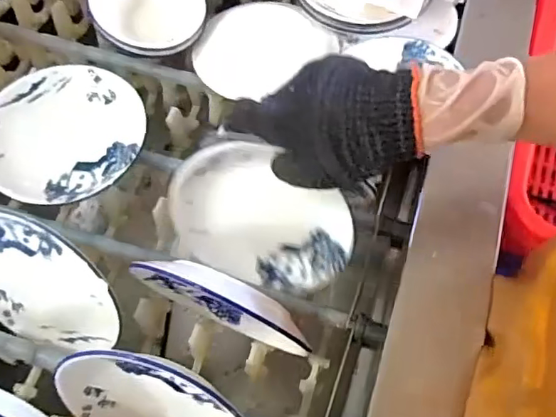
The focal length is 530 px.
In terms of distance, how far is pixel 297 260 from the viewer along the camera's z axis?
0.475 metres

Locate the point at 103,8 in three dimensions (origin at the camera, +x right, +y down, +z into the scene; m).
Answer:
(-0.185, -0.214, 0.584)

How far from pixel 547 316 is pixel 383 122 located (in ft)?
0.482

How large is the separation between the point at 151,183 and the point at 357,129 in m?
0.298

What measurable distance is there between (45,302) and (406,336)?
0.309 meters

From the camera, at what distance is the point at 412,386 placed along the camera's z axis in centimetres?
44.8

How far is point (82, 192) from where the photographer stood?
1.625ft

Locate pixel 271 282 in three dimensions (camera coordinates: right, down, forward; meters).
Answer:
(-0.005, 0.068, 0.481)

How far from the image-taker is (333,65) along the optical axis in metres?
0.355

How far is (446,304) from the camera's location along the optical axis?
447mm

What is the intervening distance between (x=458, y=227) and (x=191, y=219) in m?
0.241

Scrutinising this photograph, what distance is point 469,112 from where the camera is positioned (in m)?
0.326

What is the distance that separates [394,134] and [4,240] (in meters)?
0.316

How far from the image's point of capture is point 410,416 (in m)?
0.446

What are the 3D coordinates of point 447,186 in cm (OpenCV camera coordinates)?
(16.1, -2.1, 48.6)

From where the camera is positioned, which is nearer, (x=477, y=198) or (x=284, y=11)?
(x=477, y=198)

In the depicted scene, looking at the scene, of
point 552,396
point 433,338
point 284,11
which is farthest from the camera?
point 284,11

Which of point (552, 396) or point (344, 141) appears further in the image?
point (344, 141)

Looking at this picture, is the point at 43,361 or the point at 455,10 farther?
the point at 455,10

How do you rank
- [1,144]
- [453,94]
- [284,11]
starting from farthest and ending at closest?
[284,11]
[1,144]
[453,94]

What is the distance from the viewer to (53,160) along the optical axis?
0.518 m

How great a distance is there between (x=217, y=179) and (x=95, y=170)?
0.490ft

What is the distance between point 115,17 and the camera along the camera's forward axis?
1.936 ft
